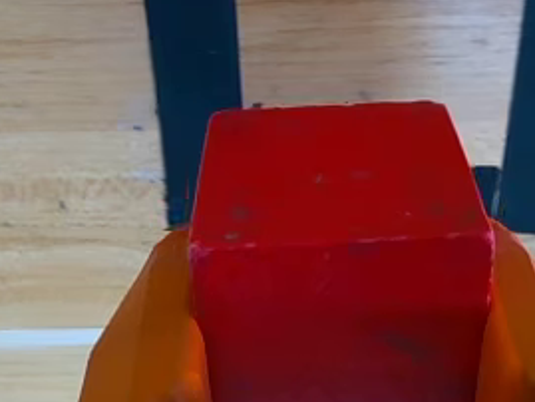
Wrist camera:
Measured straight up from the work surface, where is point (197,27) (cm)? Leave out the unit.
0.0
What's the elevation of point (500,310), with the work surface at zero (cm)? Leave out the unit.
8.1
